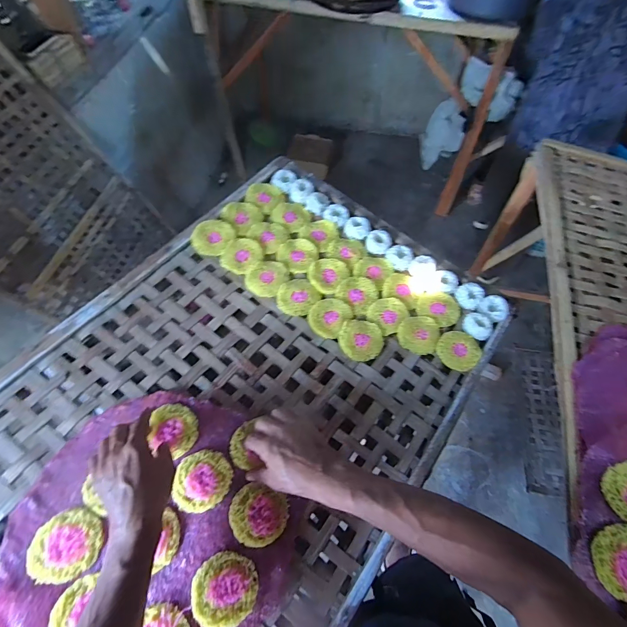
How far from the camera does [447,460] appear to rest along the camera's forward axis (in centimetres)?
129.9

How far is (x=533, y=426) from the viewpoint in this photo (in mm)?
1167

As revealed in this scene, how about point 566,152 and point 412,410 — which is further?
point 566,152

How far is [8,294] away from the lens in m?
1.062

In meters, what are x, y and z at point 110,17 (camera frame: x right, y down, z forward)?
(-0.725, -1.058, 1.444)

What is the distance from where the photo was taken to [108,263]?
52.60 inches

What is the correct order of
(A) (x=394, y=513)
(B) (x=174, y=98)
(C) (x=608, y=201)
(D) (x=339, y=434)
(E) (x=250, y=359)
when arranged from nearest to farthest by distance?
(A) (x=394, y=513) < (D) (x=339, y=434) < (E) (x=250, y=359) < (C) (x=608, y=201) < (B) (x=174, y=98)

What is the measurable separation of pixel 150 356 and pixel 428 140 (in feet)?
5.670

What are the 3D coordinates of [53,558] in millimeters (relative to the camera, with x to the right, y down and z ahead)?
(-318, 303, 436)

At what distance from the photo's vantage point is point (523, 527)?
114.1 centimetres

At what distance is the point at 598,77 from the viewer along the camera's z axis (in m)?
1.115

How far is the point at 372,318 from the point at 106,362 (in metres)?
0.443

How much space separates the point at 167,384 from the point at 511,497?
1.283m

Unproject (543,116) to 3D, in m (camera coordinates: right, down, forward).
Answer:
(0.822, -0.690, 1.263)

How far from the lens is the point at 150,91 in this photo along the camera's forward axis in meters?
1.586

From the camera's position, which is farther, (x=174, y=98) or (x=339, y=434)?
(x=174, y=98)

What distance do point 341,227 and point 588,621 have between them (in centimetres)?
66.9

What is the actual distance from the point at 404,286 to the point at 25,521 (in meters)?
0.667

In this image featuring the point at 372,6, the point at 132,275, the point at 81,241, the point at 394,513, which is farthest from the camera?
the point at 372,6

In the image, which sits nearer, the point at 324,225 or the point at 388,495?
the point at 388,495

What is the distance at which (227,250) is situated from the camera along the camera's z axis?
705 mm

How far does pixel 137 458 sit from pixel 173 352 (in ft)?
0.683

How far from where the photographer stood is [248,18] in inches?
76.45
